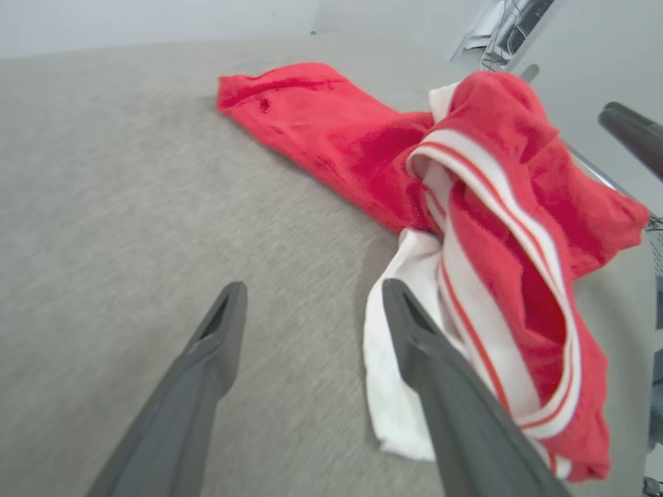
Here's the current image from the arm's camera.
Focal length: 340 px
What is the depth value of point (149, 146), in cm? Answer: 20.4cm
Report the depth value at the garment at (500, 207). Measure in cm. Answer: 17.5cm
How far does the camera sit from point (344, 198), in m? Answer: 0.226m
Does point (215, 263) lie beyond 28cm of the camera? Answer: no
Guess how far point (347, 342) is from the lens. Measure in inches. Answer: 6.6in
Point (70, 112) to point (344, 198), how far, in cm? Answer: 18.4cm
